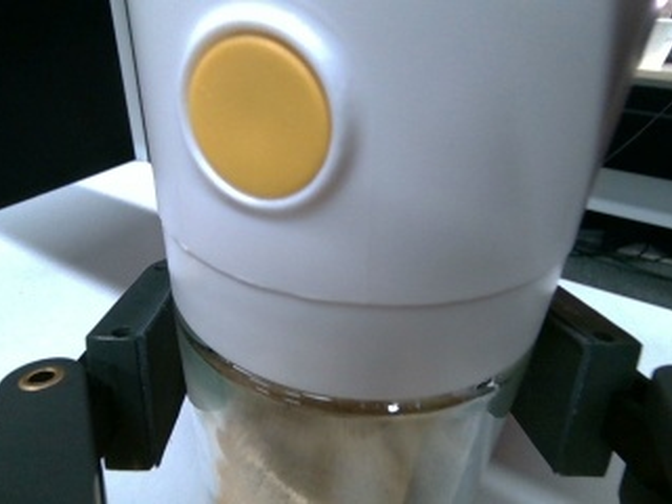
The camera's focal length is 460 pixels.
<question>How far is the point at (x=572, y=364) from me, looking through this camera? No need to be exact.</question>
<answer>Approximately 0.07 m</answer>
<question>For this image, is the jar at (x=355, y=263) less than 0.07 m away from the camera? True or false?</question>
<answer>True</answer>
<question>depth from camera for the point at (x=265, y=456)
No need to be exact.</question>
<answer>Approximately 0.07 m</answer>
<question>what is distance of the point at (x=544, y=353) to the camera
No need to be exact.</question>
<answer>Approximately 0.08 m</answer>
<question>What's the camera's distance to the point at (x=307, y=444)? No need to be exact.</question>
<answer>Approximately 0.07 m</answer>
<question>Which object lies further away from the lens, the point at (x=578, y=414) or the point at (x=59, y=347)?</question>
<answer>The point at (x=59, y=347)</answer>
